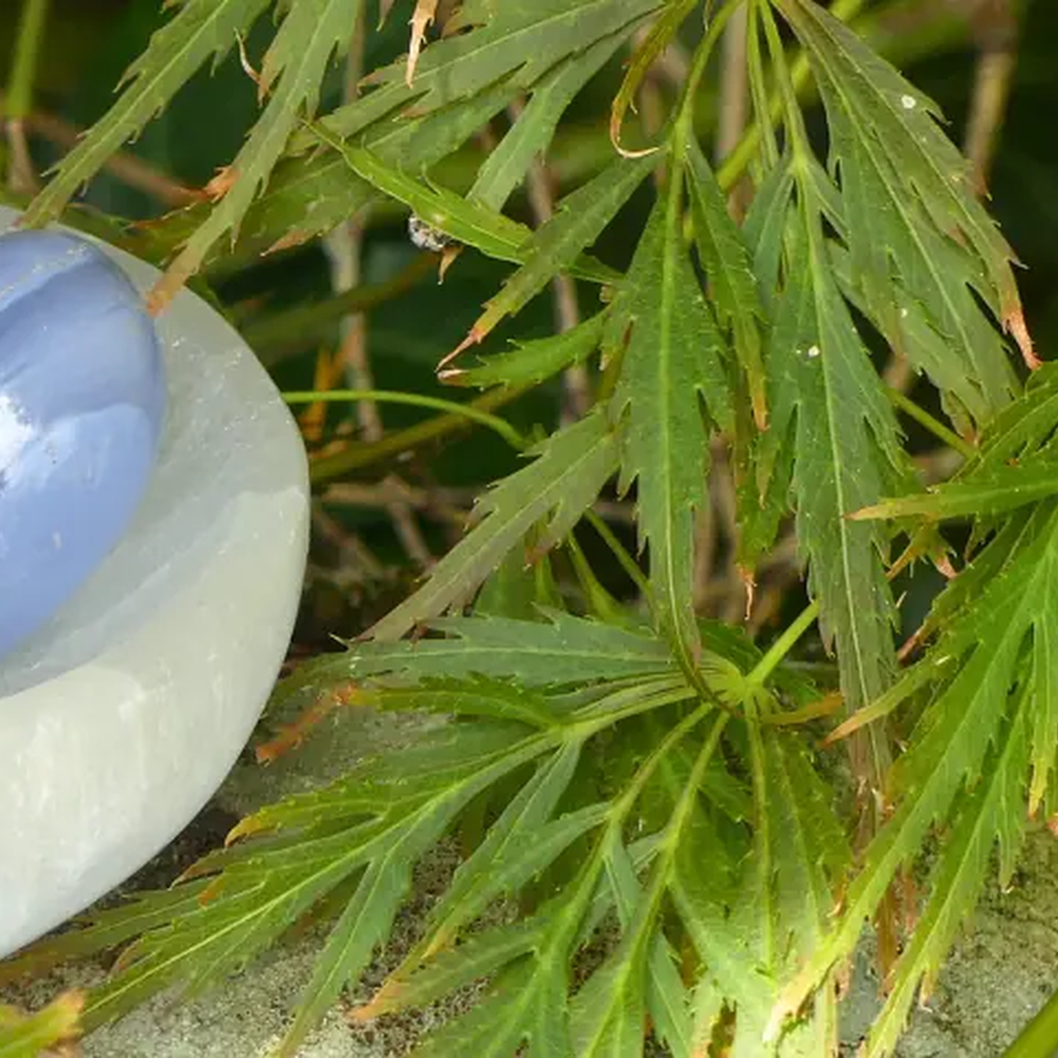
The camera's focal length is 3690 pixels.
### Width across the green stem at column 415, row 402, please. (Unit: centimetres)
0.1 cm

